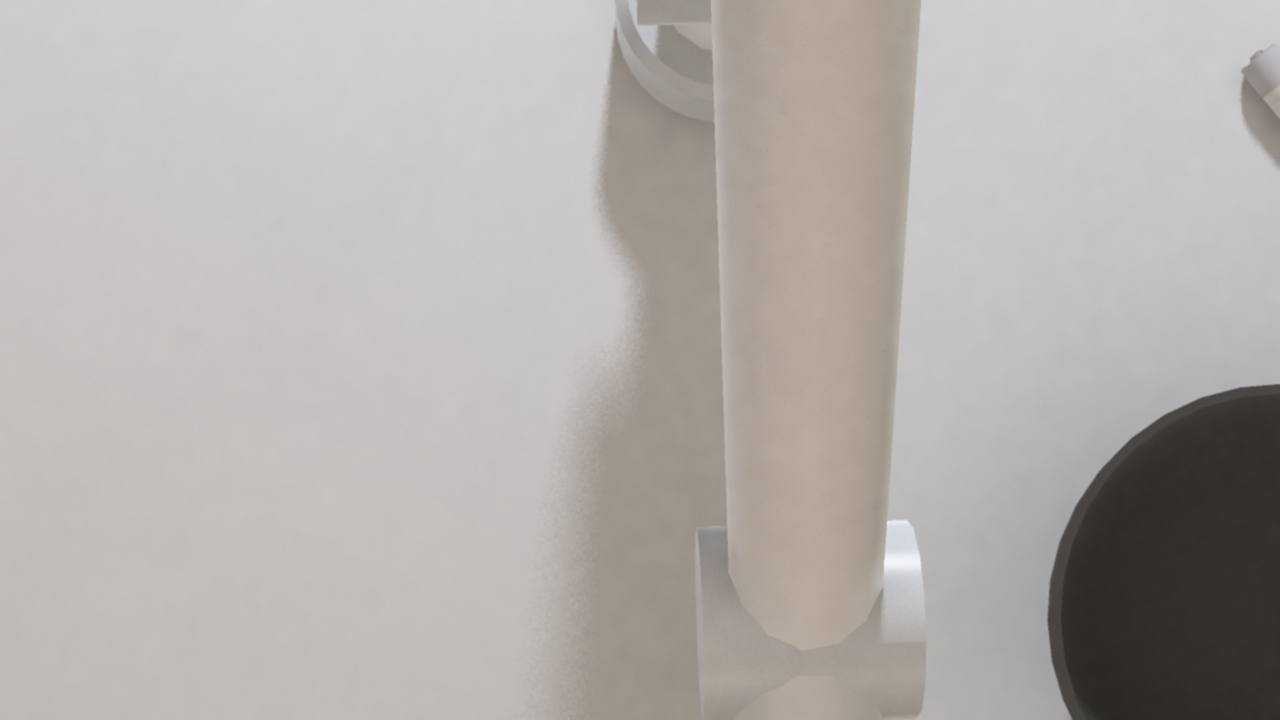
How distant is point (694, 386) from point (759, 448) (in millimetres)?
185

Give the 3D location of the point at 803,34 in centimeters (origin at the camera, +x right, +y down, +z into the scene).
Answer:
(3.1, -6.2, 38.6)

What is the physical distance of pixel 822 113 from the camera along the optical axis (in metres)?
0.401

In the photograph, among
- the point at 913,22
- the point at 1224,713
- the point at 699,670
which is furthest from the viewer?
the point at 1224,713

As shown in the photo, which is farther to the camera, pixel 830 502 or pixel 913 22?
pixel 830 502

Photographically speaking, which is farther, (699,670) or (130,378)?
(130,378)

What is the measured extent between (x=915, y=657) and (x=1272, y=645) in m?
0.174

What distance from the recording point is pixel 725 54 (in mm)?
404

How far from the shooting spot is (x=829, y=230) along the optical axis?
425 mm

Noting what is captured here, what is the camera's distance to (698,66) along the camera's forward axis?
64.8 centimetres

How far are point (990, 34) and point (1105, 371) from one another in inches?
4.71

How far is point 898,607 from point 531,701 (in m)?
0.161

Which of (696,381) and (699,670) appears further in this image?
(696,381)

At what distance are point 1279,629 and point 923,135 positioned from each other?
0.650ft

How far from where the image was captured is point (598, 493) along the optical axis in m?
0.665

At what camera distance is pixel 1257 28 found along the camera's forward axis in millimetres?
686

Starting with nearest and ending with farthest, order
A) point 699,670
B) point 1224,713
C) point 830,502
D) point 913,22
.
point 913,22 → point 830,502 → point 699,670 → point 1224,713

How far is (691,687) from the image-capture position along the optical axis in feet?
2.157

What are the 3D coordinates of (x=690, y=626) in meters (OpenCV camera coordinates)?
(0.016, 0.086, 0.660)

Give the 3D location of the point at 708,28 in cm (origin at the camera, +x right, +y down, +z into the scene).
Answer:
(2.1, -10.2, 62.6)

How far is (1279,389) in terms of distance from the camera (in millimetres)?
609

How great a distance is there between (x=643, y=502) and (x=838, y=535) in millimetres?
167

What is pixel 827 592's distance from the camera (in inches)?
20.56
